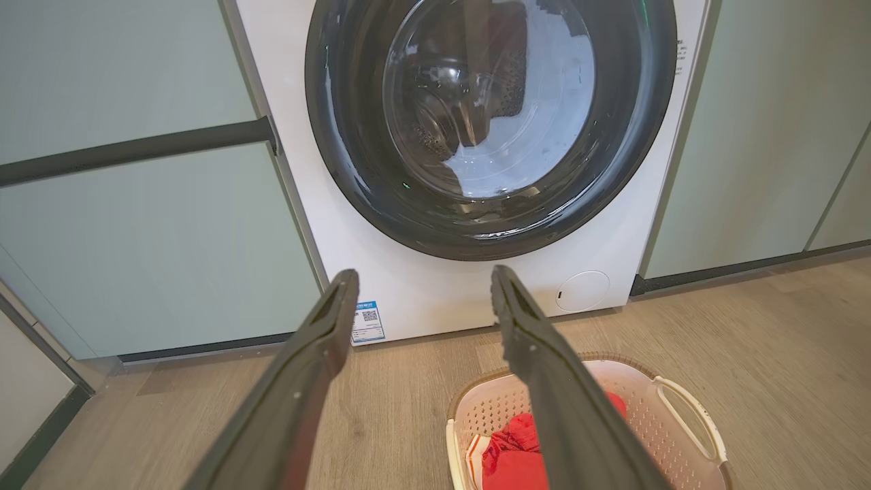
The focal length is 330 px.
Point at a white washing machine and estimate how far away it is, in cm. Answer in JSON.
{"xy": [476, 114], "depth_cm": 48.8}
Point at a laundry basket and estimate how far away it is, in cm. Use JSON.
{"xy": [694, 465], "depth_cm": 36.8}
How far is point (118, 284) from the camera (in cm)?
56.7
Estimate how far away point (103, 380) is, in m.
0.716
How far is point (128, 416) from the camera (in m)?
0.641
